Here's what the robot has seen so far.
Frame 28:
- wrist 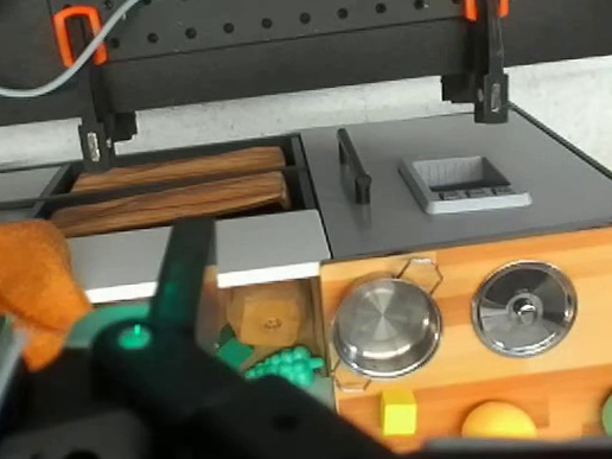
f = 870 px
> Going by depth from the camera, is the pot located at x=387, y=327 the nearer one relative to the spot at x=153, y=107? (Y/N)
N.
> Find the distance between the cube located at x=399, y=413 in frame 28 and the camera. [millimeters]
Approximately 818 mm.
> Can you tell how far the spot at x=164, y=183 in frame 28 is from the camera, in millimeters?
Approximately 1175 mm.
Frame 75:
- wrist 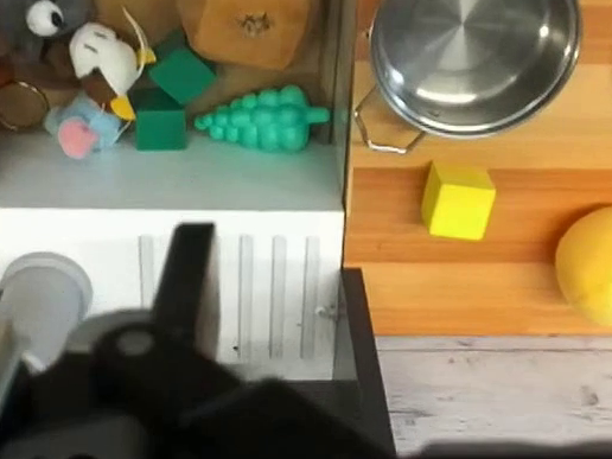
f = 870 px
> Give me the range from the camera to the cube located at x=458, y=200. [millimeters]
Approximately 437 mm.
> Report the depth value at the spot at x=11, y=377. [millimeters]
Approximately 106 mm.
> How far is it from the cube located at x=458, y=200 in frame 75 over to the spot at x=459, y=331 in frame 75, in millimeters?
Approximately 104 mm.
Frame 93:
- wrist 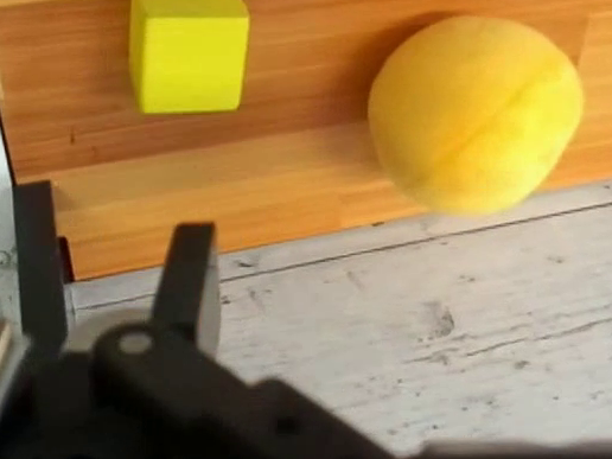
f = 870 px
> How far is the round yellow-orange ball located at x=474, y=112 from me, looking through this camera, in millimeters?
Approximately 241 mm.
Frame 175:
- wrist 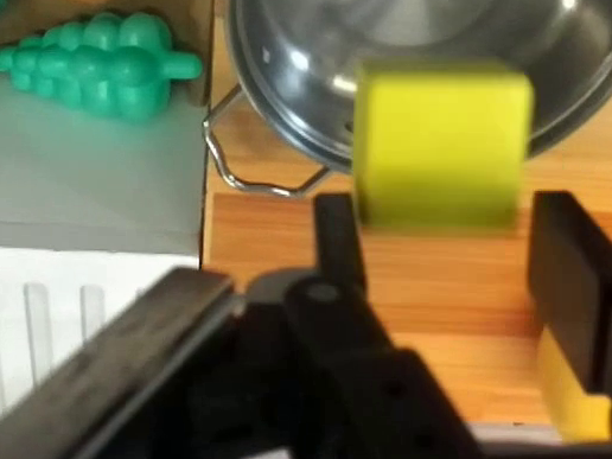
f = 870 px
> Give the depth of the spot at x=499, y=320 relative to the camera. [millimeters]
Approximately 303 mm.
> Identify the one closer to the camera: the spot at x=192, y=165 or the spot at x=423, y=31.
The spot at x=423, y=31.
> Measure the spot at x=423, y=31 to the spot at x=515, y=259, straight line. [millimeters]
Approximately 94 mm.
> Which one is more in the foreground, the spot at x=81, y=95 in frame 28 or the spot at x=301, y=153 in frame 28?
The spot at x=81, y=95 in frame 28.
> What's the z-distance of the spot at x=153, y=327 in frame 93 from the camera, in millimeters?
Approximately 118 mm.
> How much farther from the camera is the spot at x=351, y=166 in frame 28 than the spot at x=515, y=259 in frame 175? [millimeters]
745 mm.
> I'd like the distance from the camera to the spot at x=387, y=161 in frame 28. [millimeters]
Approximately 1093 mm.
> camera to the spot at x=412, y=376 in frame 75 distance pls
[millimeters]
Approximately 472 mm.
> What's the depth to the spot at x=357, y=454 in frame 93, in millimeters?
Approximately 87 mm.
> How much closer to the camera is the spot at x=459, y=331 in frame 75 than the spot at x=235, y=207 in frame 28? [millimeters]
518 mm.
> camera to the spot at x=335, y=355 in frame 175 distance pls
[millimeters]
Approximately 105 mm.
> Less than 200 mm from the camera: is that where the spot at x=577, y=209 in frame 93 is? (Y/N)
N.
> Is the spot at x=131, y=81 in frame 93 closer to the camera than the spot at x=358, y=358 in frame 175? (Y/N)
N.
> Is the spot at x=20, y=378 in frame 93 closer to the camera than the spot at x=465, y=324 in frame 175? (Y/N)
Y.
